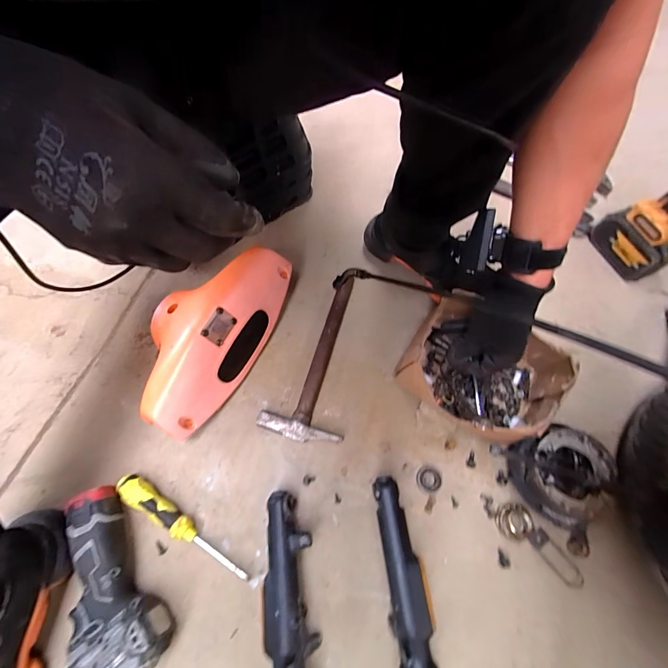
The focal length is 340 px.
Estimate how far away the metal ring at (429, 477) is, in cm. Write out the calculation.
Edge pixels: (428, 465), (428, 493)
Actual size parallel to the image plane ≈ 3.7 cm
Size in pixels = 493 − 465 = 28 px
Depth = focal length × actual size / size in pixels = 340 × 3.7 / 28 = 44.9 cm
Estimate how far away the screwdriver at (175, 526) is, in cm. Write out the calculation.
Edge pixels: (123, 477), (246, 581)
Actual size parallel to the image plane ≈ 20.4 cm
Size in pixels = √((246 − 123)² + (581 − 477)²) = 161 px
Depth = focal length × actual size / size in pixels = 340 × 20.4 / 161 = 43.1 cm
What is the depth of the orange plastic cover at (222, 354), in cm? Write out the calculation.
Edge pixels: (264, 247), (152, 424)
Actual size parallel to the image plane ≈ 30.8 cm
Size in pixels = √((264 − 152)² + (424 − 247)²) = 209 px
Depth = focal length × actual size / size in pixels = 340 × 30.8 / 209 = 50.1 cm
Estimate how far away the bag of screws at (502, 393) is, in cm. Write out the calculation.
Edge pixels: (416, 331), (555, 414)
Actual size parallel to the image plane ≈ 23.0 cm
Size in pixels = √((555 − 416)² + (414 − 331)²) = 162 px
Depth = focal length × actual size / size in pixels = 340 × 23.0 / 162 = 48.3 cm
